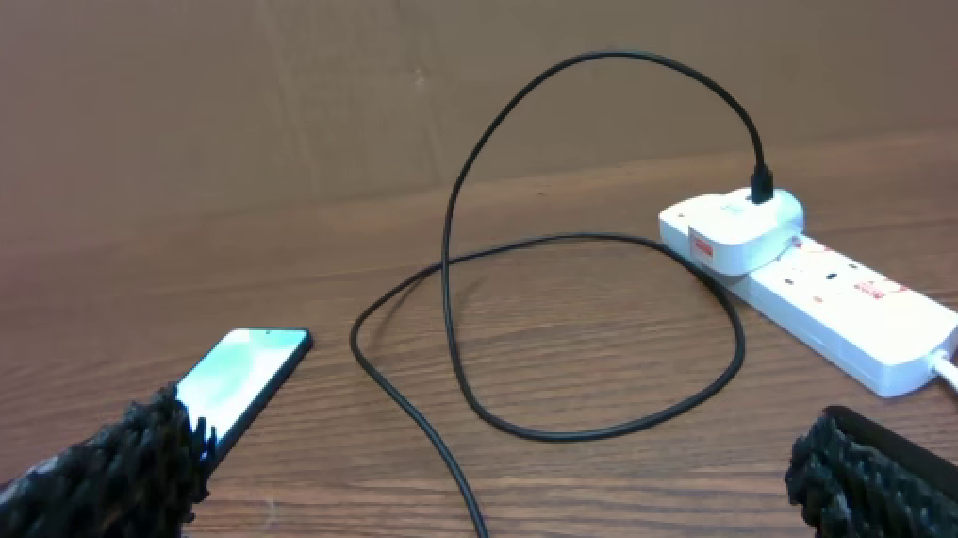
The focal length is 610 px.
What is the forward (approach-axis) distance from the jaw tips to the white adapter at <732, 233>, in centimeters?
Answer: 26.5cm
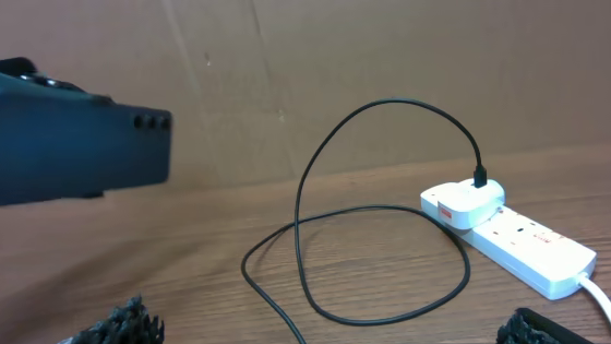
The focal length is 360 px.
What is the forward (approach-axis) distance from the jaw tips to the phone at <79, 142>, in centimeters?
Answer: 19.5cm
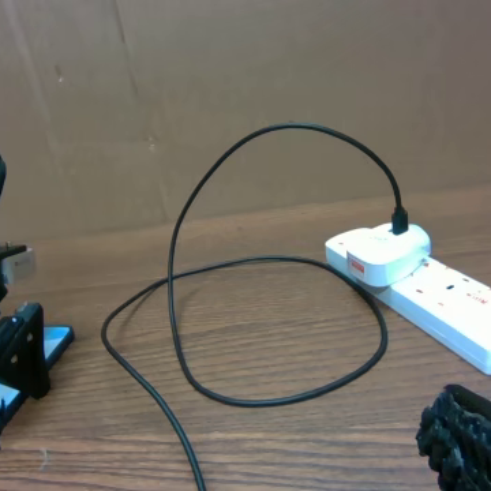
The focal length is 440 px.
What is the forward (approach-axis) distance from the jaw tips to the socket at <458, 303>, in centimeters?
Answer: 21.9cm
